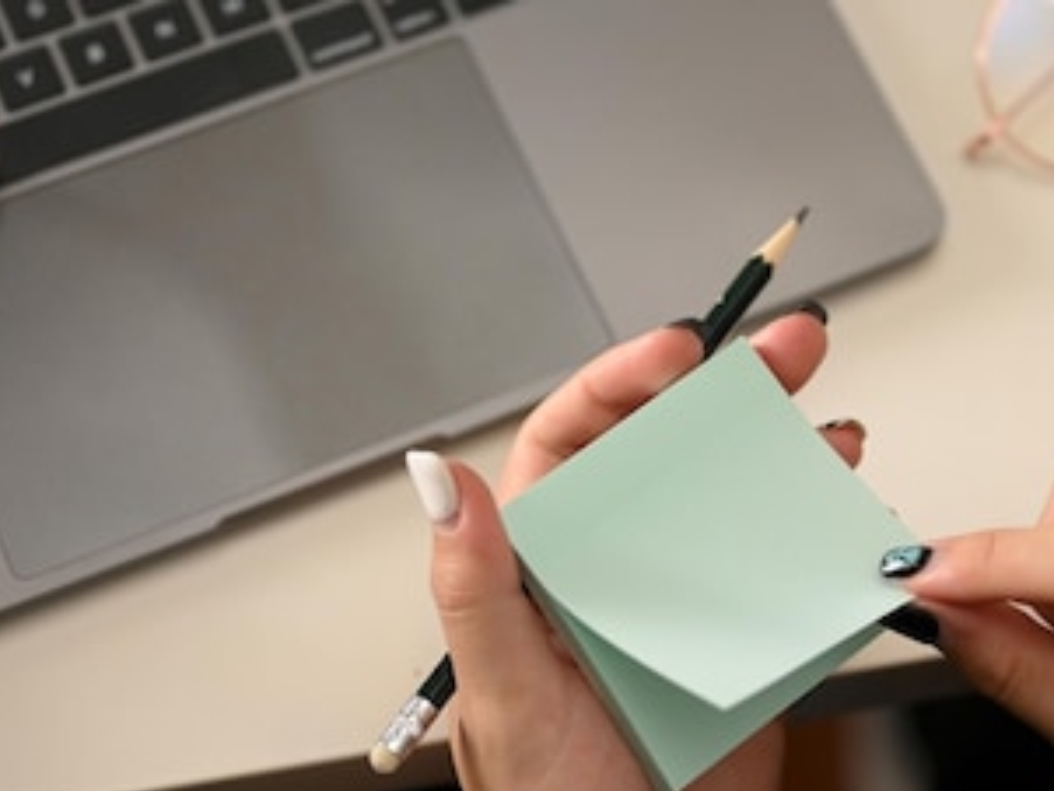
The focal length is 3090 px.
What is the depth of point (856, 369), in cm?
80.5
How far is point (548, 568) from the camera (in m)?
0.696
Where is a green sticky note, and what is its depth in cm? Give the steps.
Pixel: (705, 561)
Opposite edges: (656, 785), (754, 351)
Size in the image = √((754 - 656)² + (785 - 351)²) = 445 px
Actual size ≈ 10.0 cm
Depth = focal length · actual size / size in the image = 3090 · 10.0 / 445 = 69.4 cm
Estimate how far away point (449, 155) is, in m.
0.817
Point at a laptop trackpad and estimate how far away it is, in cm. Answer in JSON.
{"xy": [253, 313], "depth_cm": 80.1}
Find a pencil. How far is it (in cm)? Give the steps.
Pixel: (712, 341)
Opposite edges: (376, 768), (803, 208)
Size in the image = √((803 - 376)² + (768 - 208)²) = 704 px
Actual size ≈ 16.6 cm
Depth = focal length · actual size / size in the image = 3090 · 16.6 / 704 = 72.9 cm
